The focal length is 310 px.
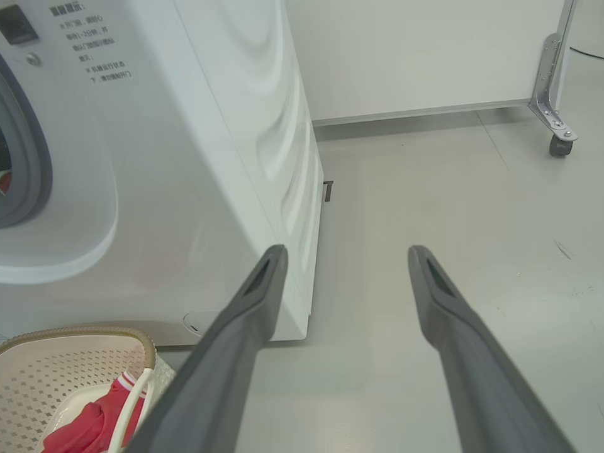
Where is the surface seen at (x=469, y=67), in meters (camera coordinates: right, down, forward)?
(0.428, -0.413, 0.791)

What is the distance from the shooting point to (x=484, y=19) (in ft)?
2.345

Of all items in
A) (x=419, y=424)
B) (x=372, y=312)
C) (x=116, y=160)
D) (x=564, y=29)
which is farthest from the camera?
(x=564, y=29)

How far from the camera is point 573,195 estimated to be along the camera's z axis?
630 mm

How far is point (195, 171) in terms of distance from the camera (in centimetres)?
27.0

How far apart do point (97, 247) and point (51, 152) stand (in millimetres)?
115

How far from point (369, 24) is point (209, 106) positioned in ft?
2.172

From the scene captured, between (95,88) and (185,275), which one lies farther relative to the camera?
(185,275)

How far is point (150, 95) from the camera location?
8.99 inches

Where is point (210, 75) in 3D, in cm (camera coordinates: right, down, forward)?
(-7.8, -12.7, 27.8)

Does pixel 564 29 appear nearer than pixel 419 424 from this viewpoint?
No

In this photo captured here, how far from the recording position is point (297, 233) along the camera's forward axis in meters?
0.495

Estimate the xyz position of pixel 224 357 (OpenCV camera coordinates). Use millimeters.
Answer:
(-18, 29, 69)

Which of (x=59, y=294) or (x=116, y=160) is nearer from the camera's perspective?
(x=116, y=160)

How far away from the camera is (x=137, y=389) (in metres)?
0.343

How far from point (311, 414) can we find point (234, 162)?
0.371m

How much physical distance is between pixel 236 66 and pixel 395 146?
675mm

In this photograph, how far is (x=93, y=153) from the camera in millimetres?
284

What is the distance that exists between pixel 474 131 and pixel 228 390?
102.8 centimetres

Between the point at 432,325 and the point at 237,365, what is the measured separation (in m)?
0.055

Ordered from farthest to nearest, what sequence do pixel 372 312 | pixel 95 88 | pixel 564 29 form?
pixel 564 29, pixel 372 312, pixel 95 88

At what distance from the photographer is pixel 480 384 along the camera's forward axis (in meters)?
0.059

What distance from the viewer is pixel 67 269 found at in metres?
0.395
